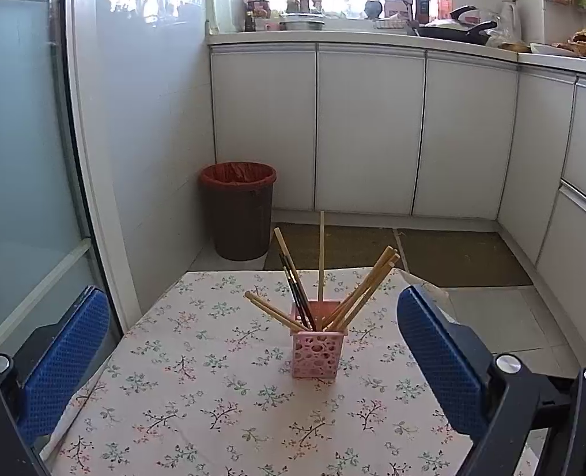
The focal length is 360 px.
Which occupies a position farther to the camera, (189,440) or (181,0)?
(181,0)

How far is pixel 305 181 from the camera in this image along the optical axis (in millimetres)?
1375

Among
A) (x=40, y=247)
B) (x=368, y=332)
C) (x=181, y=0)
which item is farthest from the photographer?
(x=181, y=0)

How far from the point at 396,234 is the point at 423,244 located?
0.415ft

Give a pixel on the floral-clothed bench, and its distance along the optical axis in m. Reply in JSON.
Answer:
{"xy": [233, 437], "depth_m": 0.411}

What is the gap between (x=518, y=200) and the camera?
116.0 centimetres

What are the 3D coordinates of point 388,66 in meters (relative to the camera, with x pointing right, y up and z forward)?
(0.349, 0.589, 1.118)

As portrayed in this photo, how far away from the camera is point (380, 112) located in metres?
1.205

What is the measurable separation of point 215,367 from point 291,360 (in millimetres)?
117

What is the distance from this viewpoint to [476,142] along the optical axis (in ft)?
3.969

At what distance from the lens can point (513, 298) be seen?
3.399 ft

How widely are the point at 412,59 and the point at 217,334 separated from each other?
1.091 metres

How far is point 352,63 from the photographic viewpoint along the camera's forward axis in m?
1.130

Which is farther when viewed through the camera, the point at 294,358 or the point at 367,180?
the point at 367,180

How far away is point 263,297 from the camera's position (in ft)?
2.200

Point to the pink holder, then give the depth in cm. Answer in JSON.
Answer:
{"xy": [316, 352], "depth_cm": 48.2}

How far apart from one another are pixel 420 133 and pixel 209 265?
2.971ft

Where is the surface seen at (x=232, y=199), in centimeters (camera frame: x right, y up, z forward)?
(-19.4, 12.2, 112.5)

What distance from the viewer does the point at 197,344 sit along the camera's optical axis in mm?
560
